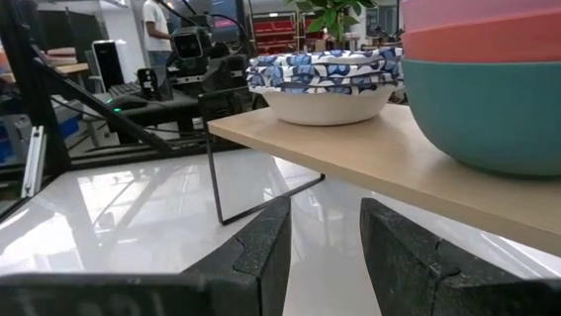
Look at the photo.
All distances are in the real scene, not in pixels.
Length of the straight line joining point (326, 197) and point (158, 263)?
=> about 25.2cm
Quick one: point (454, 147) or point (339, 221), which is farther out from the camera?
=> point (339, 221)
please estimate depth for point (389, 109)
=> about 36.8cm
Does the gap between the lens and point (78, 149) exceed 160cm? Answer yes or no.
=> no
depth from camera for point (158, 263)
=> about 38.1cm
